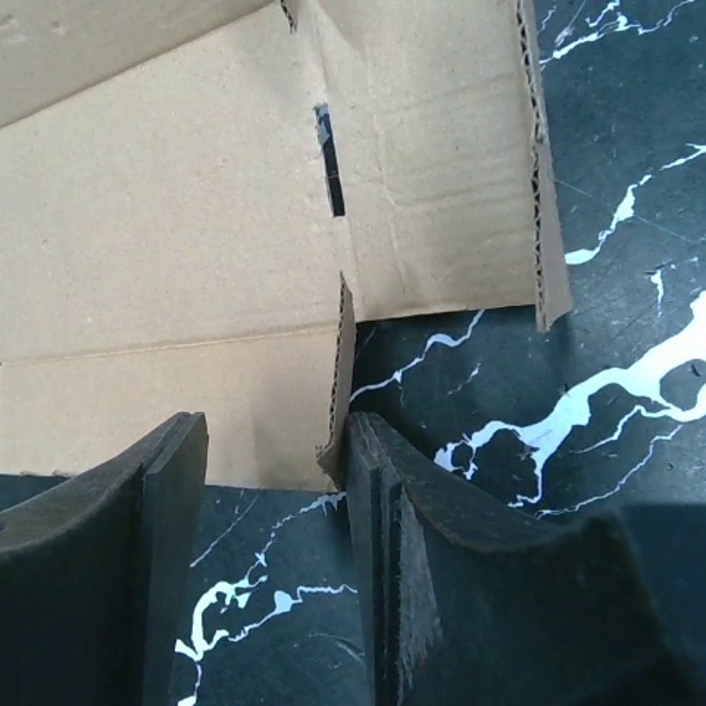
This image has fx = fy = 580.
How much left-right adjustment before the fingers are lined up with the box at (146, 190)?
Should be 42 millimeters left.
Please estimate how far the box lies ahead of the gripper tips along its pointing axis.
That'd be 83 millimeters.
